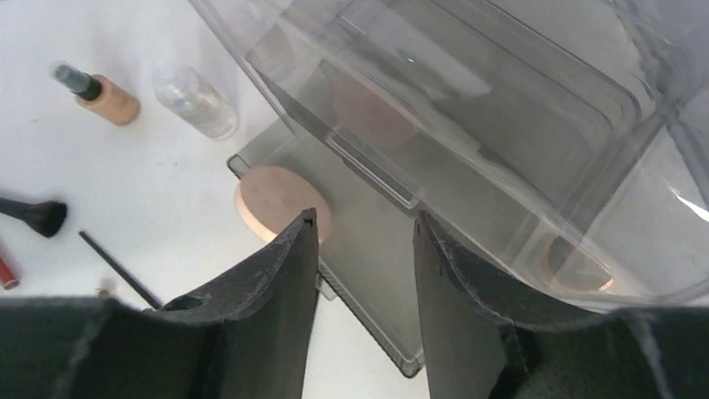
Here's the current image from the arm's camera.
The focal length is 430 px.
**To hold on to the square tan bottle near (102, 96) with a single half-width crop, which side should I cut away, left or right? Format: JSON**
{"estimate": "right"}

**If you kept only the pixel columns with index below width / 2, would the big black brush near (43, 215) still be visible? Format: JSON**
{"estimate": "yes"}

**Would packing the big black brush near (43, 215) away shrink the tally of items right of the gripper in the camera's view? Format: JSON**
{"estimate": "no"}

